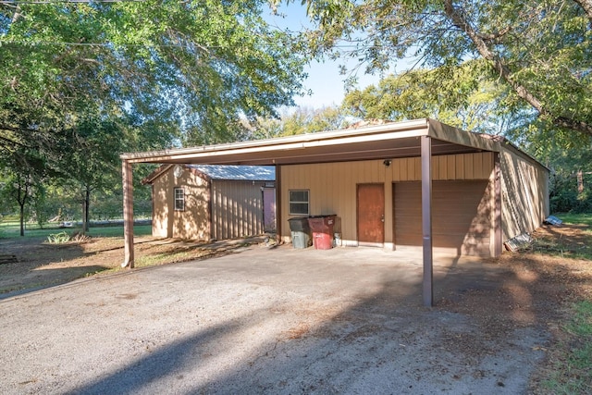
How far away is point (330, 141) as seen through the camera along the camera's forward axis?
20.7ft

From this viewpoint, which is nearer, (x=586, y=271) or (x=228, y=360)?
(x=228, y=360)

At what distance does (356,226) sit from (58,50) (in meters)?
8.77

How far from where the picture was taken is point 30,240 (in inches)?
605

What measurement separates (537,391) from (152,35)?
10138 millimetres

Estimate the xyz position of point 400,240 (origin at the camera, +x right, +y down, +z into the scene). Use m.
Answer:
(2.94, 1.20, 10.46)

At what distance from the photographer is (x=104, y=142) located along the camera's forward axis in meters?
12.6

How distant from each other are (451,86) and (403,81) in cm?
221

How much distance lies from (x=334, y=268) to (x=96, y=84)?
9.42 meters

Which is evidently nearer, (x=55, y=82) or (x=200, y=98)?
(x=55, y=82)

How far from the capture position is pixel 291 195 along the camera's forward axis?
12469mm

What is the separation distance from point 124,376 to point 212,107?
33.8 feet

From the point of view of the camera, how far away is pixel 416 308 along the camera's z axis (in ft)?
17.1

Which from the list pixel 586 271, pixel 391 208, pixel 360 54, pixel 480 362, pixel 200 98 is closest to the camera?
pixel 480 362

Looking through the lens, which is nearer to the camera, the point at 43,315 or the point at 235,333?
the point at 235,333

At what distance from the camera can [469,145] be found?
22.1 feet

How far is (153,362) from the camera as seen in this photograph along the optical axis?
12.0 feet

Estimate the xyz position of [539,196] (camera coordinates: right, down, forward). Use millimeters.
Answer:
(10733, -41, 16328)

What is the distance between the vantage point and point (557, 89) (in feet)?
21.8

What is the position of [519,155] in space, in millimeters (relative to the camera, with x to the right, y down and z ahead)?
(6810, -1269, 11305)

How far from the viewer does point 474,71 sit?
8344 millimetres

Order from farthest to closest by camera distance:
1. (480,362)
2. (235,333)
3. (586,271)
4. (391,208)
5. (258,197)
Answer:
(258,197) → (391,208) → (586,271) → (235,333) → (480,362)

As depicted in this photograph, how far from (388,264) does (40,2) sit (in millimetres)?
9422
